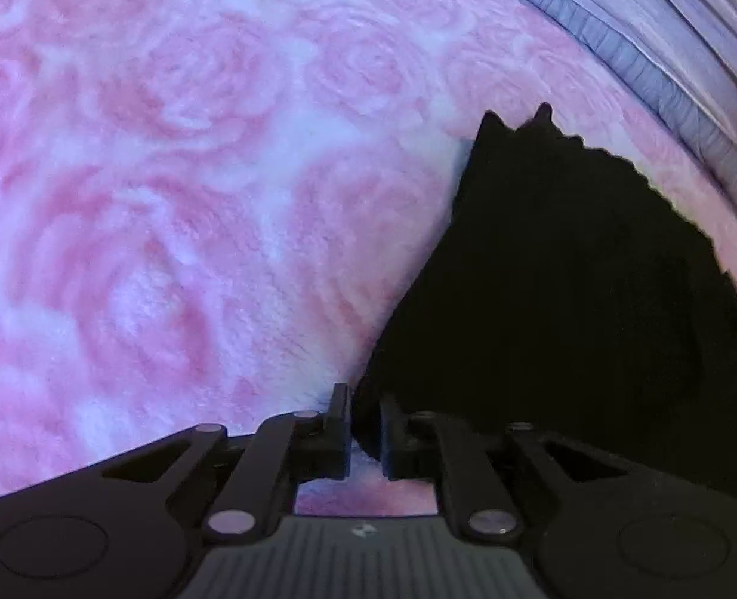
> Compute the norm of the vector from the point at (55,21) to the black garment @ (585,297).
around 34.0 cm
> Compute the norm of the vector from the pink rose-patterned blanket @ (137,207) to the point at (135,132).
around 4.3 cm
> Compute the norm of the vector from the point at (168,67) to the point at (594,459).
around 24.6 cm
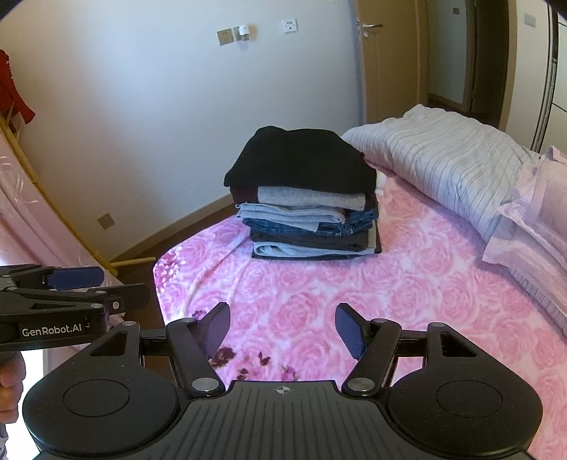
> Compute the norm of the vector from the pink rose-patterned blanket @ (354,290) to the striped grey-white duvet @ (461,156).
around 52.2 cm
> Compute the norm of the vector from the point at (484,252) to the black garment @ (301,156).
around 49.1 cm
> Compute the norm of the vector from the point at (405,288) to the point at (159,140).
around 140.7 cm
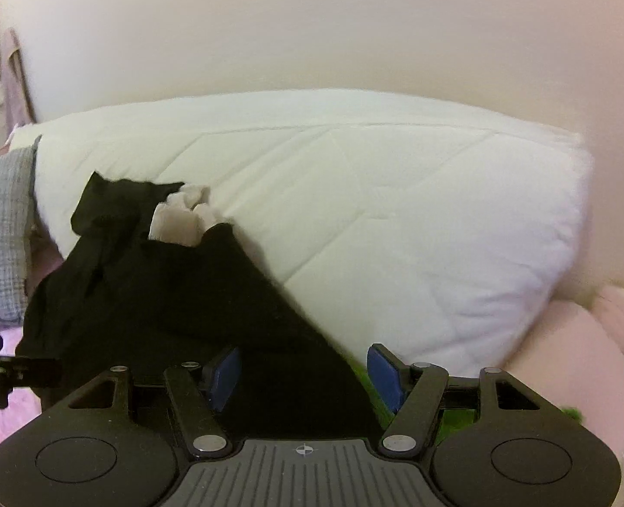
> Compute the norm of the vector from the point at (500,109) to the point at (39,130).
around 85.8 cm
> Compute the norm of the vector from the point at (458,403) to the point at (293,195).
around 14.8 cm
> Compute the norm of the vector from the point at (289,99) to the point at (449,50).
around 15.5 cm
